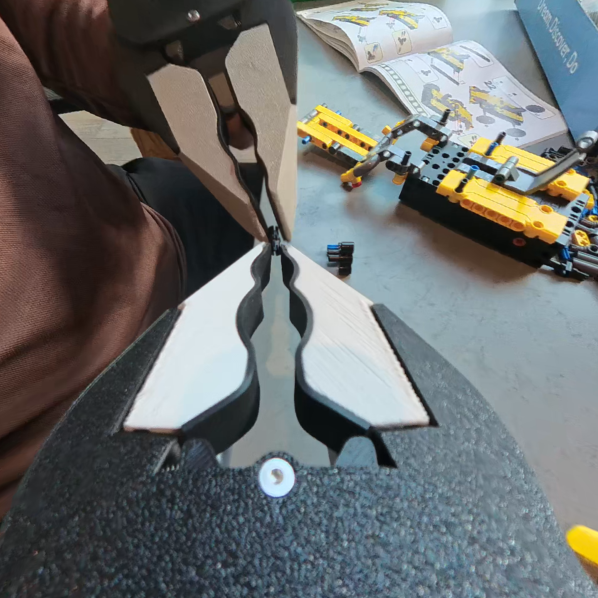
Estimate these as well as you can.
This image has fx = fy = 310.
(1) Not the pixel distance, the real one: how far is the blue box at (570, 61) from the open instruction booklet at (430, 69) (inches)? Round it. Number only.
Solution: 5
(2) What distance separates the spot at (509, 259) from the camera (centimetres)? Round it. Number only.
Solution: 22
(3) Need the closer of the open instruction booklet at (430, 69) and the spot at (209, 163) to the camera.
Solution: spot at (209, 163)
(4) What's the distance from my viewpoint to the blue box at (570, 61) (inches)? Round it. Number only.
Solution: 11
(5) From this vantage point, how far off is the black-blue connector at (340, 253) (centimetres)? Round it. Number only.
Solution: 21
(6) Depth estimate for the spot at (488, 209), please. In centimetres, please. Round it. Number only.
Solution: 20
